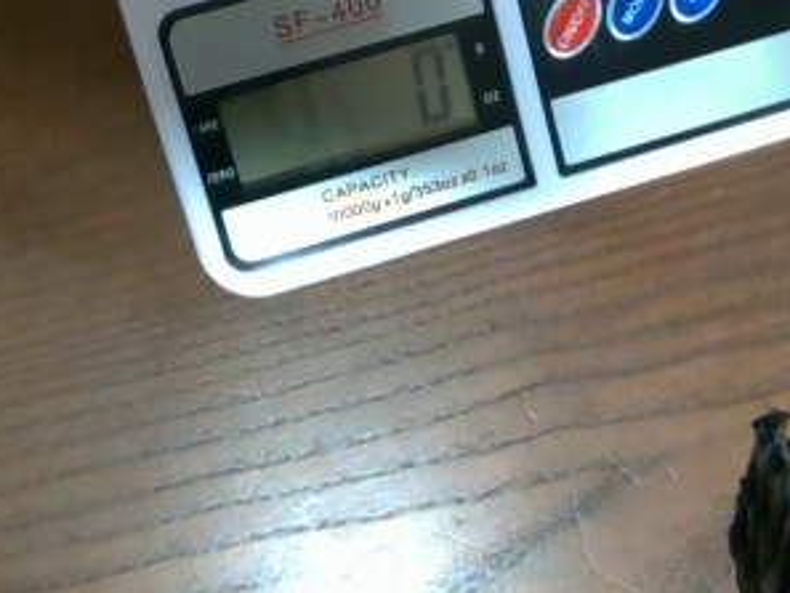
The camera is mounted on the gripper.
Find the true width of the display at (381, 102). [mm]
Around 19mm.
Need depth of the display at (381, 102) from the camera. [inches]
Around 7.1in.
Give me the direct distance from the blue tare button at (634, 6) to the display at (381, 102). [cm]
Around 5.8cm.
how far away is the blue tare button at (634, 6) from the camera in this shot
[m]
Around 0.184m.
